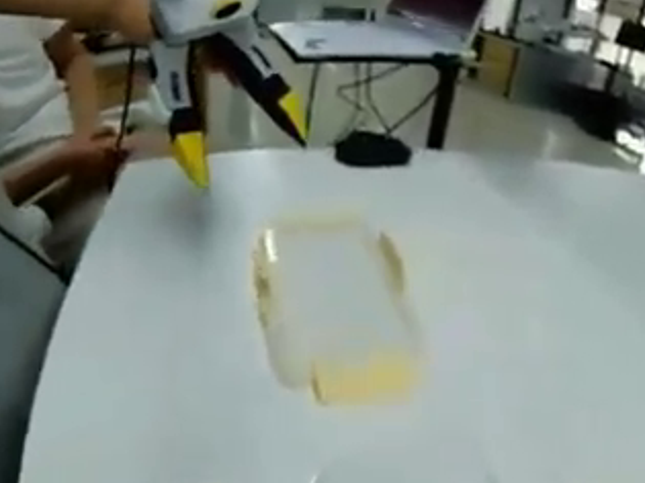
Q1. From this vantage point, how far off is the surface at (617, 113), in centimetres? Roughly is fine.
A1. about 394 centimetres

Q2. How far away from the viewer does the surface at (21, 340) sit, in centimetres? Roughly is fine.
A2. about 28 centimetres

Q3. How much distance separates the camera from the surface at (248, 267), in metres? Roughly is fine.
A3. about 0.35 metres

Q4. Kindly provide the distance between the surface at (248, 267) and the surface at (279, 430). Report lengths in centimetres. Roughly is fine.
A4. about 16 centimetres

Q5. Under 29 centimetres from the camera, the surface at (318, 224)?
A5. no

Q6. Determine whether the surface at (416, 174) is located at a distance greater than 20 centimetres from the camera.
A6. yes

